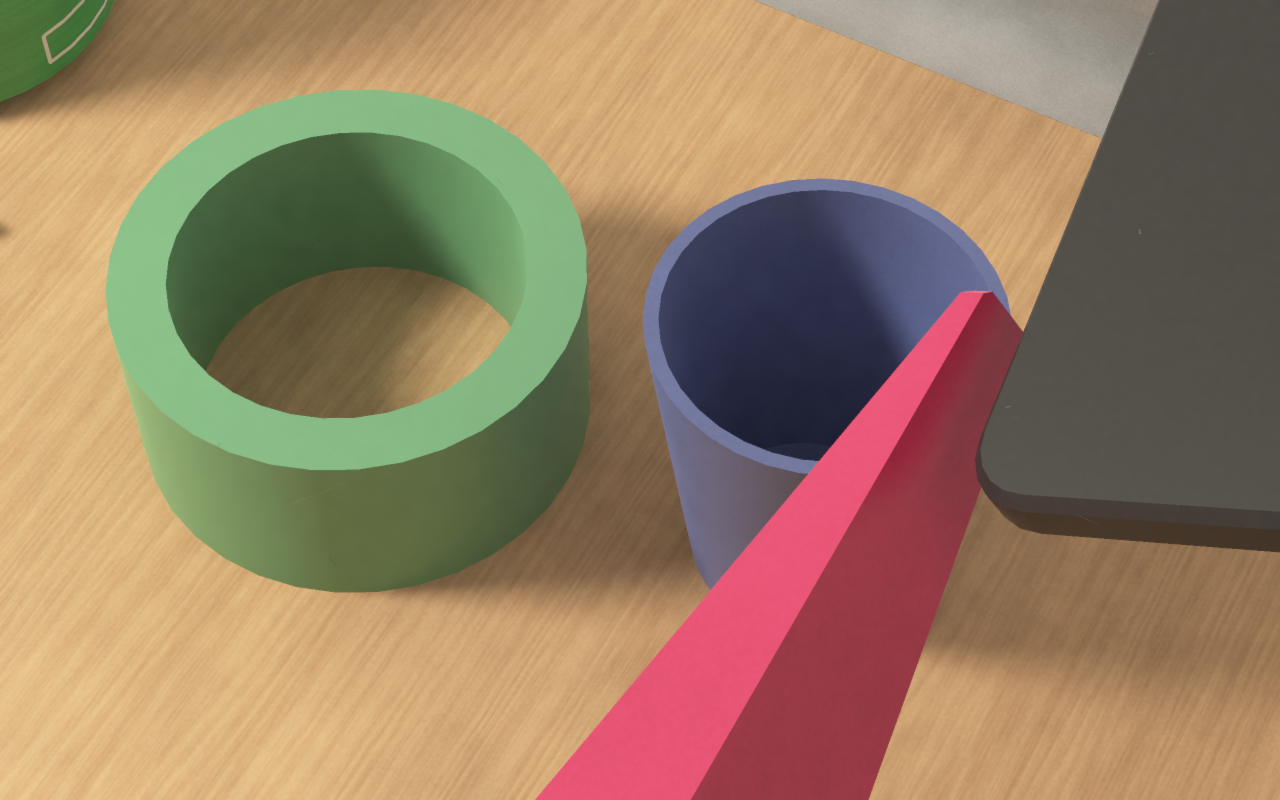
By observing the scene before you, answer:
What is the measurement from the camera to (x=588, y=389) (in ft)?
1.835

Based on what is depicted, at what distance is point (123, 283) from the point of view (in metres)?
0.529

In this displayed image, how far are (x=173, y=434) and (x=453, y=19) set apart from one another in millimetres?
167

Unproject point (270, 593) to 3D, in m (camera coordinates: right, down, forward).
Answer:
(-0.079, 0.042, 0.542)

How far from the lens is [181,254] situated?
1.778 feet

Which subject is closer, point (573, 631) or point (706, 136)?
point (573, 631)

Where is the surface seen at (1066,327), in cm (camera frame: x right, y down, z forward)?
(5.3, -0.9, 31.5)

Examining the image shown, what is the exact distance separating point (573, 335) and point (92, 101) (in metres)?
0.167

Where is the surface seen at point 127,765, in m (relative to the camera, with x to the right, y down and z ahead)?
(-0.105, 0.075, 0.518)

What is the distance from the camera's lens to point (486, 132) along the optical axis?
0.553m

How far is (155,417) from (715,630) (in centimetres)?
24.0

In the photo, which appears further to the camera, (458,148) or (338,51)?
(338,51)

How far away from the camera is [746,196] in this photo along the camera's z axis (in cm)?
50.3

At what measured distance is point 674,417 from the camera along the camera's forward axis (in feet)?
1.576

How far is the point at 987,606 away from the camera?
540mm

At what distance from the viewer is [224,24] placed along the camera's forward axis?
0.636 m

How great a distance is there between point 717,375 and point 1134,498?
0.794ft

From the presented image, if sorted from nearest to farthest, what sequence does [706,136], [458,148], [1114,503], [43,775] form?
[1114,503]
[43,775]
[458,148]
[706,136]

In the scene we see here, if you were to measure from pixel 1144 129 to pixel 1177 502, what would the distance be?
61mm

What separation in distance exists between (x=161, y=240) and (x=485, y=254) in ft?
0.247

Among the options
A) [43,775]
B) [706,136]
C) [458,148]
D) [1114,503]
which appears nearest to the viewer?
[1114,503]

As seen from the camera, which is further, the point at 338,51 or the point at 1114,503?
the point at 338,51

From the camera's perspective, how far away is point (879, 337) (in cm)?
52.9
